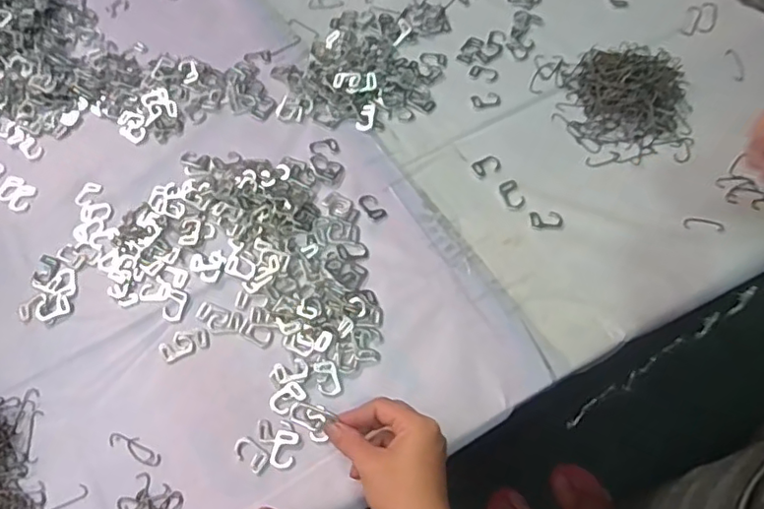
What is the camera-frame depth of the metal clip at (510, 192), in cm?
56.5
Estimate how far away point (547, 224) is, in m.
0.55
